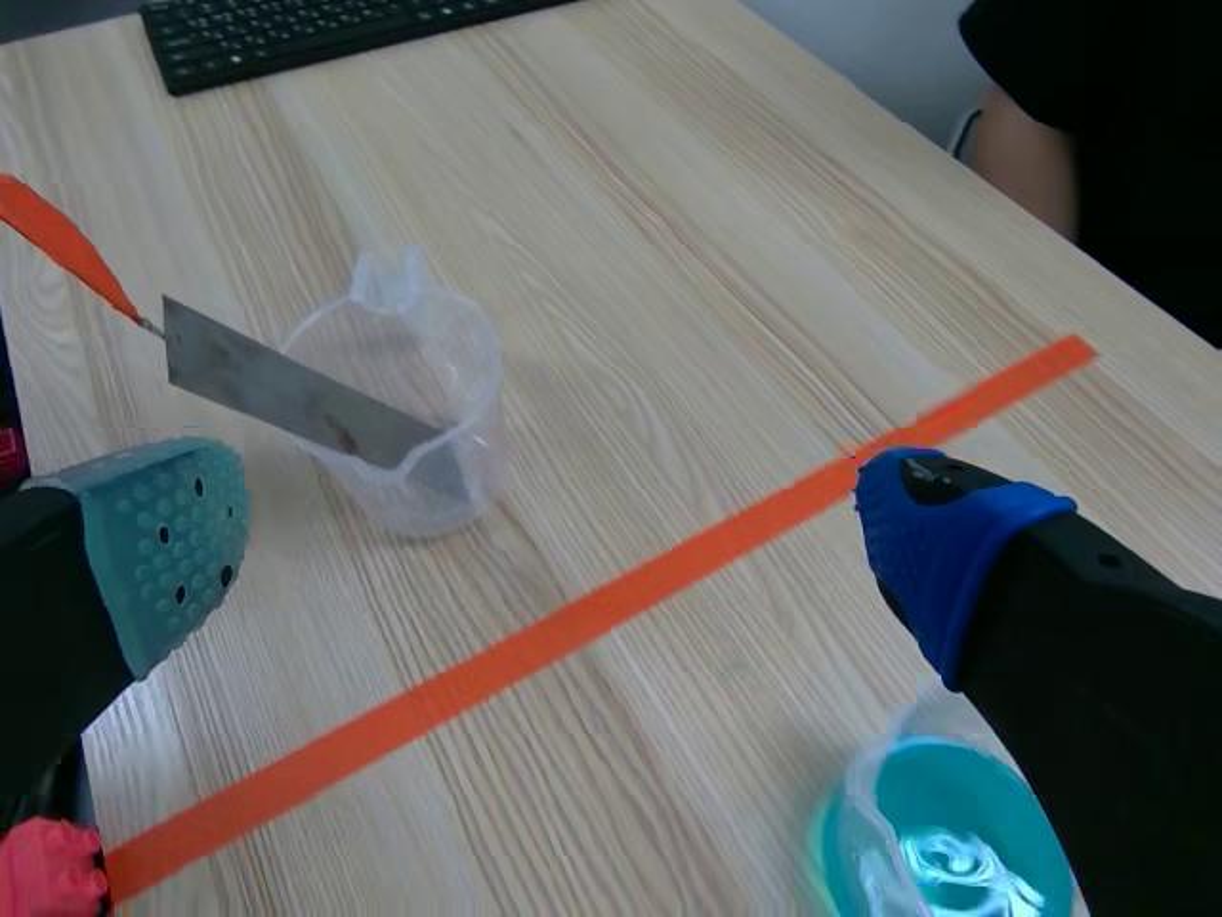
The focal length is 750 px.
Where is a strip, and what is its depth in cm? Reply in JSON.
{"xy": [260, 797], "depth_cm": 29.1}
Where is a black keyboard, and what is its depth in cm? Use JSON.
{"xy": [210, 42], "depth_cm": 57.8}
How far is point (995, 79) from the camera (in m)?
0.590
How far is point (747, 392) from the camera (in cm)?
40.9
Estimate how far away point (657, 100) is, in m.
0.564
